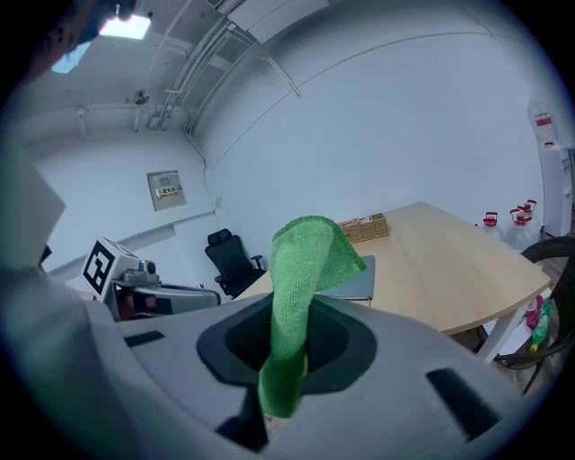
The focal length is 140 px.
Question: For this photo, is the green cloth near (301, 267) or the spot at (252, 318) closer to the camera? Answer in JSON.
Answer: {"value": "spot at (252, 318)"}

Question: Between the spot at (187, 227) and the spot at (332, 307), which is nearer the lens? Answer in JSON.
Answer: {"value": "spot at (332, 307)"}

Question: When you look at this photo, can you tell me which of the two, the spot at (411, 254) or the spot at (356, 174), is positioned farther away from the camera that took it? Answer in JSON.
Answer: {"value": "spot at (356, 174)"}

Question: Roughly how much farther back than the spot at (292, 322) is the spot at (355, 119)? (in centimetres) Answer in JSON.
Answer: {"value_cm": 78.6}

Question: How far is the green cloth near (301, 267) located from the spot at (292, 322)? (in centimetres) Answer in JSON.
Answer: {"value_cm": 3.9}

